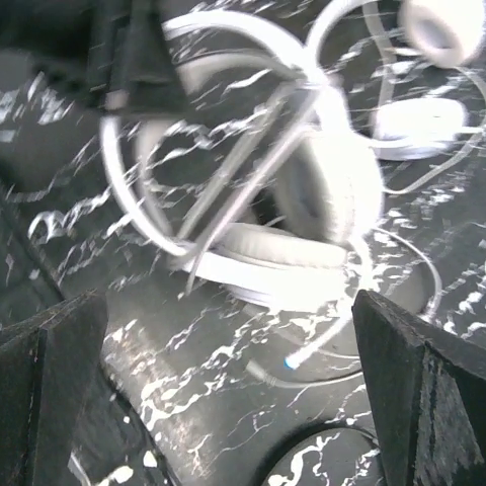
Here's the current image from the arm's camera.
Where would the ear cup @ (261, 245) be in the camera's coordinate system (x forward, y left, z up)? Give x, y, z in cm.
(32.1, -0.7, 0.1)
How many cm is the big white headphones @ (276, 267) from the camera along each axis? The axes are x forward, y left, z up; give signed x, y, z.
(32.0, -1.8, -1.5)
